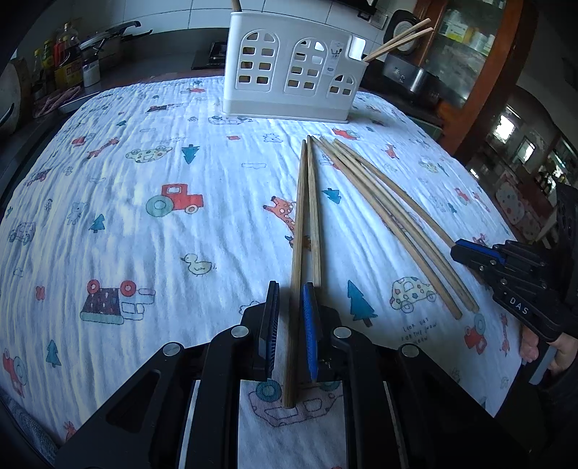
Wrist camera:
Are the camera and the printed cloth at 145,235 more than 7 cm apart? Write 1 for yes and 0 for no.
1
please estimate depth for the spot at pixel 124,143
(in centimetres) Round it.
18
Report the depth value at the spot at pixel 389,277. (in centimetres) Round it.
15
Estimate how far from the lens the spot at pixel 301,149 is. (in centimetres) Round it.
22
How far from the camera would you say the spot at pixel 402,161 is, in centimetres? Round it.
27
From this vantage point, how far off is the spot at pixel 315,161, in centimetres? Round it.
22
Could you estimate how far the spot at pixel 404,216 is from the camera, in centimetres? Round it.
19
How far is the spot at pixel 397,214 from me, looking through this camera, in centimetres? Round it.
19
